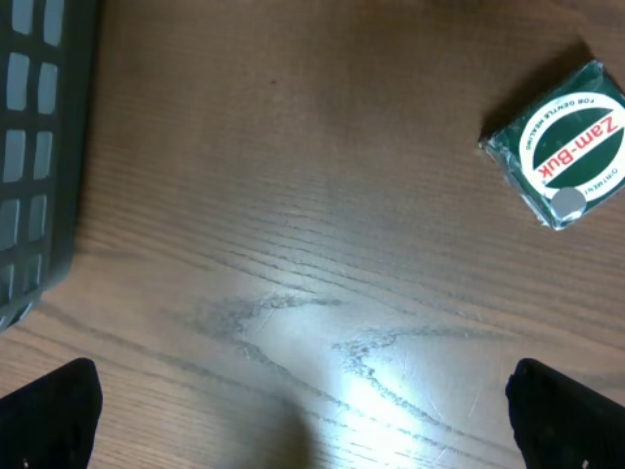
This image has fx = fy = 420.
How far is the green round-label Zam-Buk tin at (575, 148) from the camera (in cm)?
21.5
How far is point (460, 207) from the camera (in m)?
0.25
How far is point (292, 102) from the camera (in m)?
0.26
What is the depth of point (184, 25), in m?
0.26
